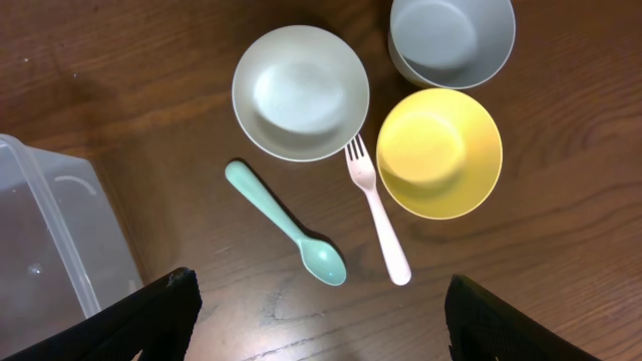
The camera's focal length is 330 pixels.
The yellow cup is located 0.28 m from the end effector's fingertips.
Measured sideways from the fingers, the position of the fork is 0.04 m right.
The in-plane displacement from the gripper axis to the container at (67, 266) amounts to 0.16 m left and 0.07 m down.
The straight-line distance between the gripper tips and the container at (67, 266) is 0.20 m.
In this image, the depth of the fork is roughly 0.33 m.
